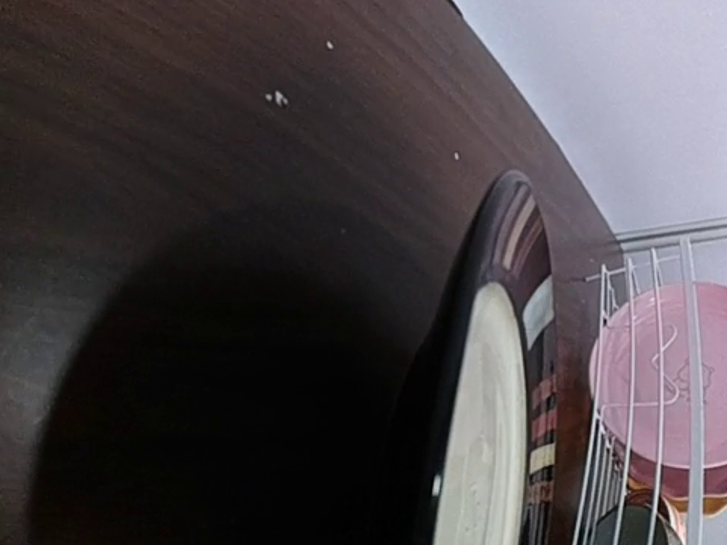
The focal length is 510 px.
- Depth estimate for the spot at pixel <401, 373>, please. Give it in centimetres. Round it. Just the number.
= 21
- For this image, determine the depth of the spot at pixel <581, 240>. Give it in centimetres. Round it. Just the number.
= 51
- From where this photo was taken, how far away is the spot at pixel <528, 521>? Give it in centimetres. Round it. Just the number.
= 21
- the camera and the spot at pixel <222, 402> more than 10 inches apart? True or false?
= False
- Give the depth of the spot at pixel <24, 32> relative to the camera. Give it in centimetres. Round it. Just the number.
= 10
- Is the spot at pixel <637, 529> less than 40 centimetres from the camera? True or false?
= True
